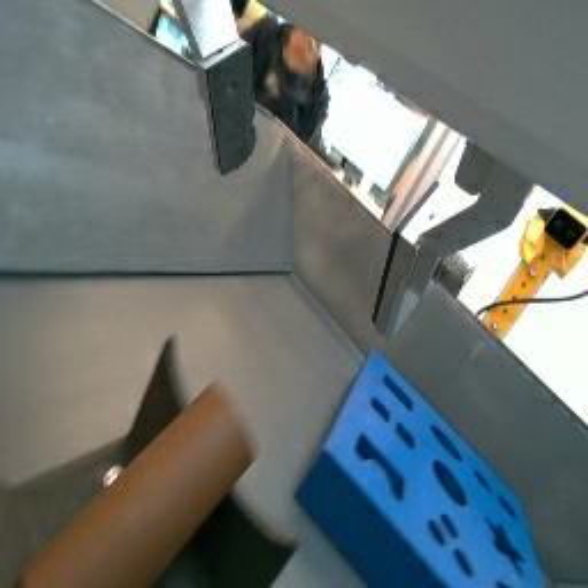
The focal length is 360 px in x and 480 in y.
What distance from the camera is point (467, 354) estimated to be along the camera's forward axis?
1.778ft

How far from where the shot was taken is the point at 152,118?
1.358 feet

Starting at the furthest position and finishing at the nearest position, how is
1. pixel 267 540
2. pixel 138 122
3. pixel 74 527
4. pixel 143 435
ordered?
pixel 138 122 → pixel 143 435 → pixel 267 540 → pixel 74 527

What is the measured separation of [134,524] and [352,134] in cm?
220.8

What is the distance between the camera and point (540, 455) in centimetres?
48.8

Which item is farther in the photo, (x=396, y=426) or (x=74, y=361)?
(x=396, y=426)

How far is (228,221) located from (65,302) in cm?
25.0

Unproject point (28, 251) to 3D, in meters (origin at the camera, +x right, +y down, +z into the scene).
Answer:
(-0.215, -0.026, 0.295)

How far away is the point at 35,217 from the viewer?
0.301 m

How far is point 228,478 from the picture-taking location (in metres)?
0.179

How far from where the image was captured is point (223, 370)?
0.368 metres

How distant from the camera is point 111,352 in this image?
11.68 inches

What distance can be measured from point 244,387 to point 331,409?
0.125 metres

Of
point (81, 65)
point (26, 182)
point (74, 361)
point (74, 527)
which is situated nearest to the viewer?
point (74, 527)

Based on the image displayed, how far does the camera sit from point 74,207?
0.330 m

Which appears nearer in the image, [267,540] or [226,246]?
[267,540]

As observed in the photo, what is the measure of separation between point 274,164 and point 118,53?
29.9 centimetres

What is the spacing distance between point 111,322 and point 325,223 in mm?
416

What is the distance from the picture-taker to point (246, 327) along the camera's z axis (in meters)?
0.446

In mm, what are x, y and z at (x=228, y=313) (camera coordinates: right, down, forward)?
(-72, 18, 443)

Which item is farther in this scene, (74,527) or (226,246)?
(226,246)

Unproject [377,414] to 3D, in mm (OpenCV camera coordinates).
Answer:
(97, 97, 381)

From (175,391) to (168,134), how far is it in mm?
294
